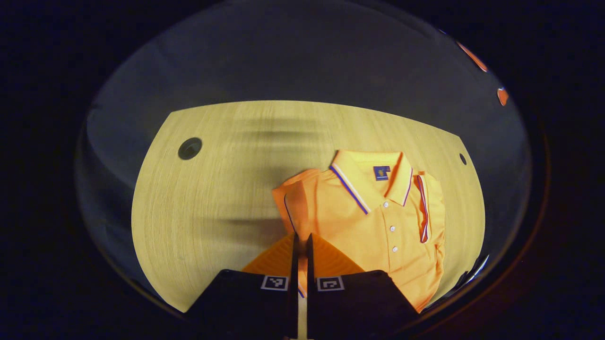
> is the wooden table @ <213, 189> closer than 20 in to the camera
Answer yes or no.
Yes.
> I want the one farther from the camera, the orange polo shirt @ <378, 226> or pixel <248, 148>.
Pixel <248, 148>.
> please estimate depth for pixel <291, 179>
[inches]
9.1 in.
> camera to pixel <280, 137> distance pls
[inches]
10.6 in.
> Figure out whether pixel <214, 154> or pixel <190, 216> is nearer the camera.
Pixel <190, 216>.
